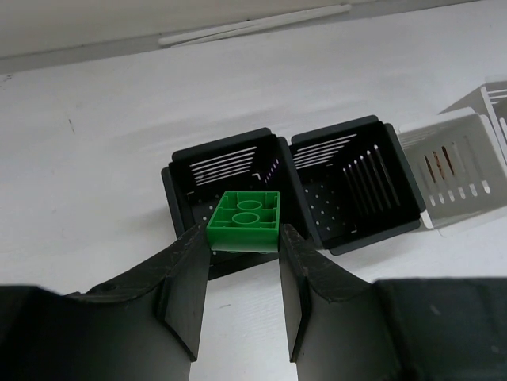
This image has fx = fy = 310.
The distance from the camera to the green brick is 14.1 cm.
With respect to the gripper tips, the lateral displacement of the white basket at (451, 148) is 18.0 cm to the right.
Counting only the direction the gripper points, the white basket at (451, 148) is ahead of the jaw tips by 12.1 cm.
